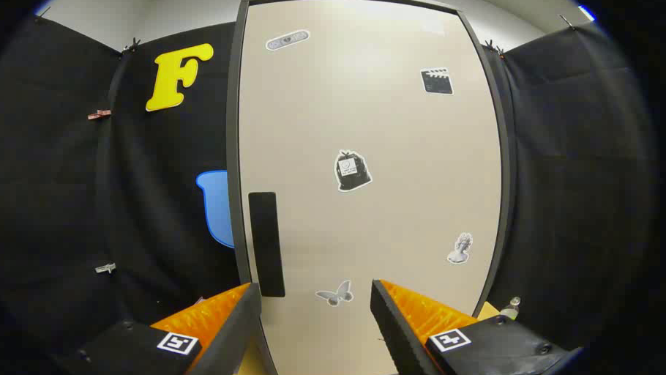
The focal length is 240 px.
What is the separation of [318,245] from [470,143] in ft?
0.774

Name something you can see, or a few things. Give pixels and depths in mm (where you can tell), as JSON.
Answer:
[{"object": "shoe cabinet", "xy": [374, 369]}, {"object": "small clear bottle", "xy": [511, 307]}, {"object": "dark vertical handle", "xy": [266, 243], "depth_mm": 264}]

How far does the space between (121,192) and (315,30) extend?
898 millimetres

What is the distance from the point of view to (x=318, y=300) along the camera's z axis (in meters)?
0.272

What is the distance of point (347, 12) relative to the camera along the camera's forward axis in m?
0.249

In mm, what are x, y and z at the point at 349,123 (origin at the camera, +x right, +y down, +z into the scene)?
(19, -82, 258)

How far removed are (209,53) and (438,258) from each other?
99.8 cm

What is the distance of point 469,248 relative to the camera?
277 millimetres

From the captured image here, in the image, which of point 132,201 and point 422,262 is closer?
point 422,262

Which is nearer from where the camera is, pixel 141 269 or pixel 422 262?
pixel 422 262

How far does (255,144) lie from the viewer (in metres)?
0.258

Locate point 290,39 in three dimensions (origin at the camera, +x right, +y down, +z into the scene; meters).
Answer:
(-0.051, -0.221, 0.252)

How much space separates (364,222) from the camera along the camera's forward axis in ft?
0.872

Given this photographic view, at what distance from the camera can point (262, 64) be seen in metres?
0.253

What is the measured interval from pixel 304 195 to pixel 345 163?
0.060m

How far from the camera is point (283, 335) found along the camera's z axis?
0.276 meters

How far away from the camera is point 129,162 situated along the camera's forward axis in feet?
2.118
